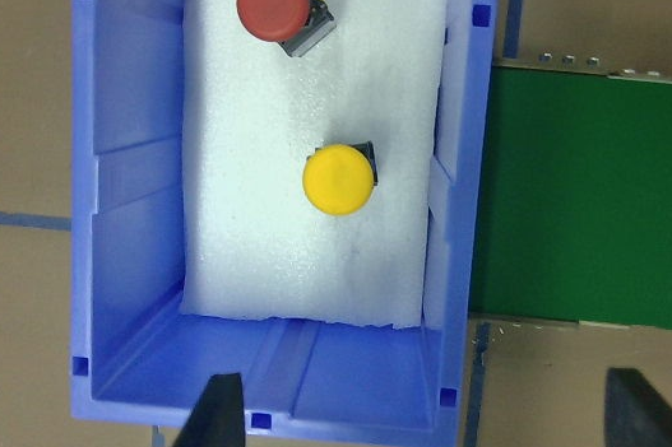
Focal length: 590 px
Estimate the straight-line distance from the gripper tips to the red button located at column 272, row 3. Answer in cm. ~21.7 centimetres
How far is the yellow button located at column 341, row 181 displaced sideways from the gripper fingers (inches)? 1.2 inches left
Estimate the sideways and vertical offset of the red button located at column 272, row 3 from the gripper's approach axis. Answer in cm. 6.6 centimetres left, then 12.8 centimetres up
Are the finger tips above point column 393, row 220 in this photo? no
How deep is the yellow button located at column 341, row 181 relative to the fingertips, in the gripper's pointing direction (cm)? ~16.2 centimetres
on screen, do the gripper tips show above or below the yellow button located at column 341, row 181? below
